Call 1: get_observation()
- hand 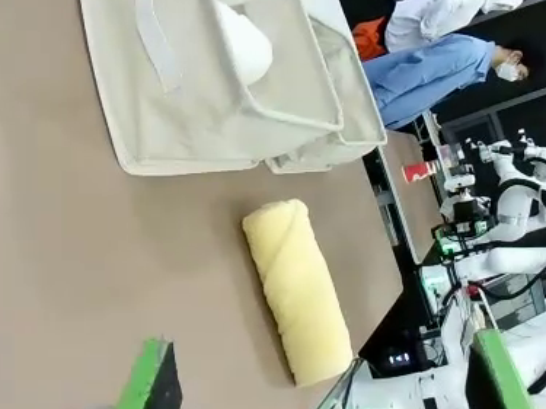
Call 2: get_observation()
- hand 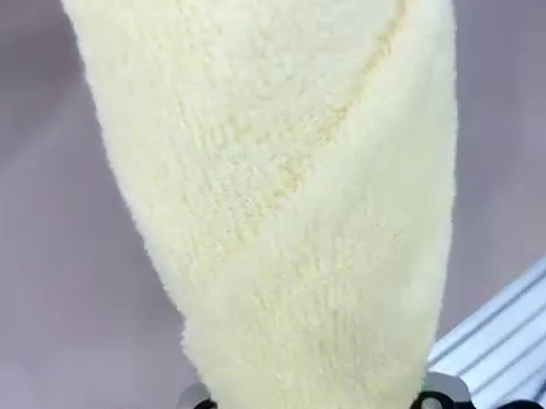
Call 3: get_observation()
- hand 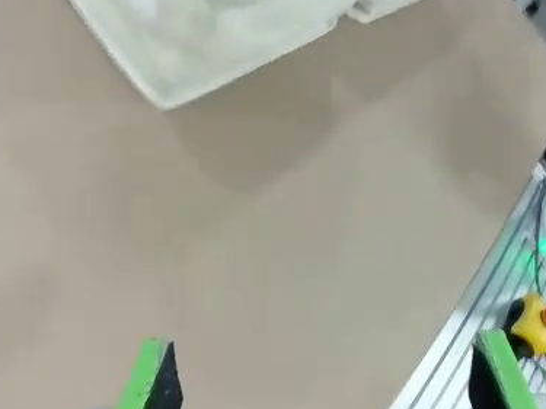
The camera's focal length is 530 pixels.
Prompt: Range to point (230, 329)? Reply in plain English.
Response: 38.7 cm or so.

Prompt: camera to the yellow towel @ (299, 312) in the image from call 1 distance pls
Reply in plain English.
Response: The camera is 58.4 cm from the yellow towel @ (299, 312) in the image from call 1.

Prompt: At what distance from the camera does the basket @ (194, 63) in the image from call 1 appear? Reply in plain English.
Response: Depth: 42.2 cm.

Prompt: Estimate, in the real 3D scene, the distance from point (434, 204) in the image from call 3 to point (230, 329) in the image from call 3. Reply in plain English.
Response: roughly 29.2 cm

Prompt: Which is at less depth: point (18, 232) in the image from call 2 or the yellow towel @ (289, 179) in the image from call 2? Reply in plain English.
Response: The yellow towel @ (289, 179) in the image from call 2, it seems.

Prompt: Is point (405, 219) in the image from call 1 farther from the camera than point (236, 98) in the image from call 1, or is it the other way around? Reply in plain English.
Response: Point (405, 219) in the image from call 1, I'd say.

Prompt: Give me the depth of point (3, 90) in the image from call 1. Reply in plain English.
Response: 35.3 cm from the camera.

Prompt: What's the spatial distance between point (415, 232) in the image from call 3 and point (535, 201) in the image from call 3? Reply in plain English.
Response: ~55.7 cm

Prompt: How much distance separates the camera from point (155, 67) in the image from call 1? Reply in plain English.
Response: The camera is 43.7 cm from point (155, 67) in the image from call 1.

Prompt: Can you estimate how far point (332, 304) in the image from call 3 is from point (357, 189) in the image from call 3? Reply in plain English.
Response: About 12.5 cm apart.

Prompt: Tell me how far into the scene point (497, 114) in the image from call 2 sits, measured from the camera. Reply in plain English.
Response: It's about 25.0 cm away.

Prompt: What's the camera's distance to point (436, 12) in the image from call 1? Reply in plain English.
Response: Looks like 251.8 cm.

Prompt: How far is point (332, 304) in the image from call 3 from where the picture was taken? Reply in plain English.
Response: 44.4 cm from the camera.

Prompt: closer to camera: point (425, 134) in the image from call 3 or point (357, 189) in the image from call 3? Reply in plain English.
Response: Point (357, 189) in the image from call 3 is the nearer one.

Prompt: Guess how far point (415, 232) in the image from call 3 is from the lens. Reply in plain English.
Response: Somewhere near 53.3 cm.

